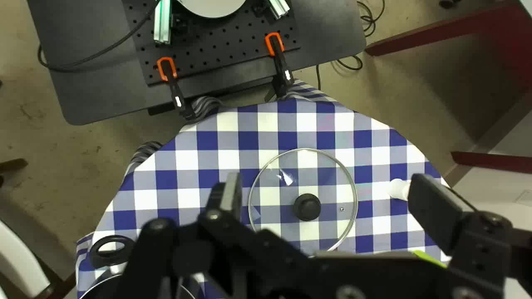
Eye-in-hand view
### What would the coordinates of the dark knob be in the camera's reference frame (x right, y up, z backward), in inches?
(3.4, -4.5, -24.8)

